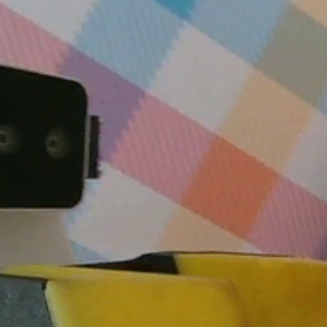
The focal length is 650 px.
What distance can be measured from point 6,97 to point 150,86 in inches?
20.34

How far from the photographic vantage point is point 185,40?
723 mm

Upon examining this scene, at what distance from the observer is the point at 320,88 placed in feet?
2.468

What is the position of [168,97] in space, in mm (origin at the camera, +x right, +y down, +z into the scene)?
(8, -69, 717)

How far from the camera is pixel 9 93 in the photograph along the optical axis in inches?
7.96

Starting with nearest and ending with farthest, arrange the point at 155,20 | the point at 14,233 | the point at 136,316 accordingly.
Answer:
the point at 136,316 < the point at 14,233 < the point at 155,20

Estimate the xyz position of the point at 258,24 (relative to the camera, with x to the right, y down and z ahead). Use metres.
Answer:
(0.107, -0.154, 0.740)

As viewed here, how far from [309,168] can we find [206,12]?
8.12 inches

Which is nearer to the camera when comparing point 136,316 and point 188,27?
point 136,316

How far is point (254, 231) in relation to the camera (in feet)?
2.399

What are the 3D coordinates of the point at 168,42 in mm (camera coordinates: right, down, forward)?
(8, -127, 719)

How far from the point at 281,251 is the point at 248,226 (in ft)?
0.164

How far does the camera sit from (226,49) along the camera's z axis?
0.731 meters

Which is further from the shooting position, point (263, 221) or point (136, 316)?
point (263, 221)

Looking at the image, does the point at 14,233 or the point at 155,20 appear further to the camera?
the point at 155,20

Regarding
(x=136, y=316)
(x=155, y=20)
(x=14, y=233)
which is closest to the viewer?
(x=136, y=316)

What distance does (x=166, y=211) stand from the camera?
712 mm

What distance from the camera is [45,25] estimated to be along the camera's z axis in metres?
0.695

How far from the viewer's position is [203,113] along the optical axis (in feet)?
2.375

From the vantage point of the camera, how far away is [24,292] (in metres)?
0.139

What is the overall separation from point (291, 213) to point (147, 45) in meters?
0.242

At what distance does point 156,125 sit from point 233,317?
586 mm
